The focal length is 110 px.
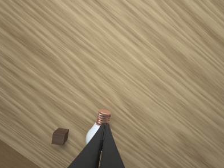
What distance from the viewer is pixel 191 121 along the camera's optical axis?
0.780 ft

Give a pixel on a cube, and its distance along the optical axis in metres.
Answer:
(60, 137), 0.210 metres

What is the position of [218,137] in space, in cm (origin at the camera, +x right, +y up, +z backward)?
(23.8, -11.9, -24.0)

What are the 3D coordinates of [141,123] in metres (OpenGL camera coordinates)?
(0.064, -0.087, -0.235)

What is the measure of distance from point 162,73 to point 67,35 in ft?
0.698

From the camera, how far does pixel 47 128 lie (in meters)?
0.232

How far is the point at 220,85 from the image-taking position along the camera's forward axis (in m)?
0.236

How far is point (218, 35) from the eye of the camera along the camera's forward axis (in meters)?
0.233

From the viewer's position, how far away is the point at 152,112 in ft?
0.771

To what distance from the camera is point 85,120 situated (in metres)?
0.233

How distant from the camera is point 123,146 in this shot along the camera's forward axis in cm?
23.6

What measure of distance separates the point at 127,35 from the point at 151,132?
0.216 metres

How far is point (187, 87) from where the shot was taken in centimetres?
23.5

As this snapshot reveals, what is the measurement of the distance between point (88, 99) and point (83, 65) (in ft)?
0.238
